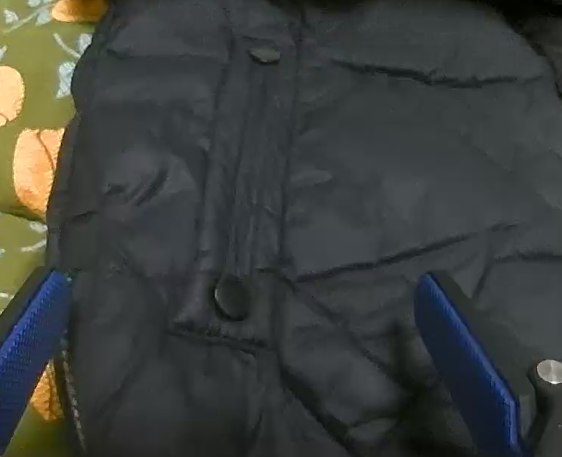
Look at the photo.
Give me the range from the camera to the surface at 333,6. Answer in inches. 8.6
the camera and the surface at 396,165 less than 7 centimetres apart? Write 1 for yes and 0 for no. 0
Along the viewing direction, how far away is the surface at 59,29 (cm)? 19.7
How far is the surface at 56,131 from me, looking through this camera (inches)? 6.9
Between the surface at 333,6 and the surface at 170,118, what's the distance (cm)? 11.2
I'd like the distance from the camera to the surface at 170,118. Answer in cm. 16.7
